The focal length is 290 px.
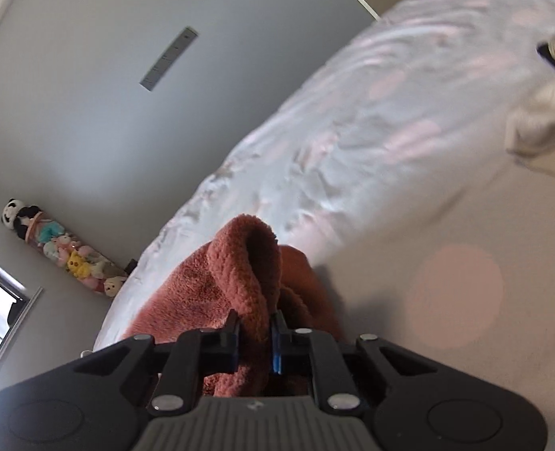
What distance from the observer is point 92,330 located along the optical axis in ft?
5.50

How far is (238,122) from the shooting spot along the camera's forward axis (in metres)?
1.60

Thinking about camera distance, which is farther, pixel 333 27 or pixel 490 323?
pixel 333 27

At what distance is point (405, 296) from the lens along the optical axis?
18.3 centimetres

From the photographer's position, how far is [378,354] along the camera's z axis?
77mm

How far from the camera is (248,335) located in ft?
0.38

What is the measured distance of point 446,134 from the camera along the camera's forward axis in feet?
0.78

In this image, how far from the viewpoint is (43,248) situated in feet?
5.37

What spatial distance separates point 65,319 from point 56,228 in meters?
0.64

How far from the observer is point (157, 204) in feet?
5.94

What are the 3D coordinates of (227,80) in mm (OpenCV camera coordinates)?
(-257, -791, 1490)

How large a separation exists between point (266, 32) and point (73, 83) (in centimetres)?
118.1

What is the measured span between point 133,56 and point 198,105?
50.4 centimetres

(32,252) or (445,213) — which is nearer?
(445,213)

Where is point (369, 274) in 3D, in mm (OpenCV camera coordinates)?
(70, 37, 220)

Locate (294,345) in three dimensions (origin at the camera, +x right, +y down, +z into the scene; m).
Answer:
(0.006, 0.040, 0.095)

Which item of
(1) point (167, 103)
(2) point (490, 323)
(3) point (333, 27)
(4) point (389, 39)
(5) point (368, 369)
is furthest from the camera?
(1) point (167, 103)

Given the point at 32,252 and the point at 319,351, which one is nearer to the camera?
the point at 319,351

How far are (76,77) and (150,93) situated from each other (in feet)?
1.74

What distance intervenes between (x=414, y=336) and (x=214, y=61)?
1645mm

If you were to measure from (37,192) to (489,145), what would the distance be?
237.8 cm

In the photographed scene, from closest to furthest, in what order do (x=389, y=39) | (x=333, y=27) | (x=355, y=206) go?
(x=355, y=206) < (x=389, y=39) < (x=333, y=27)

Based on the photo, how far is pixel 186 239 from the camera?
28.41 inches
